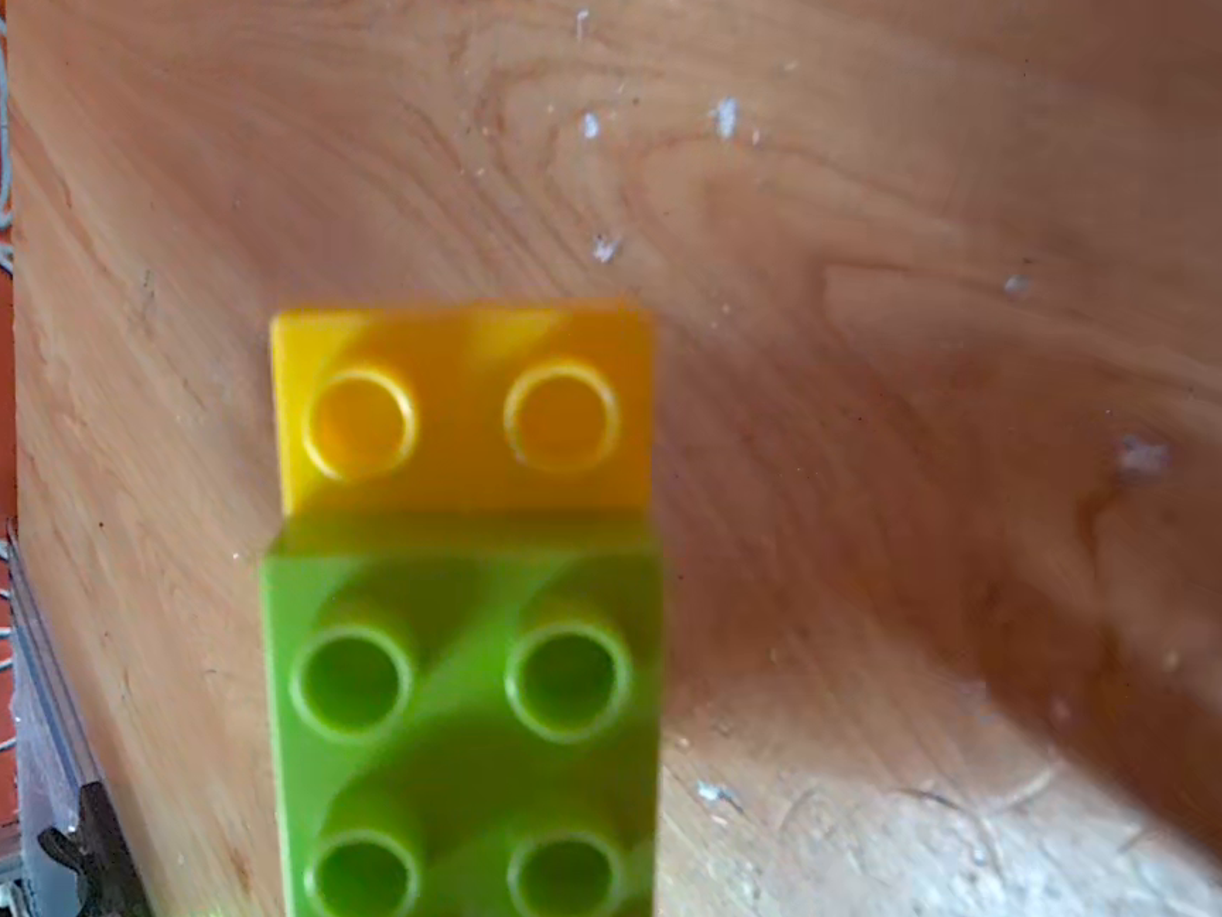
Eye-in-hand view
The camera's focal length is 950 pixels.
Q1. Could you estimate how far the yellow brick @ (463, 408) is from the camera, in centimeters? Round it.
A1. 8

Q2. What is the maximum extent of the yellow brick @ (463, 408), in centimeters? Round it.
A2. 3

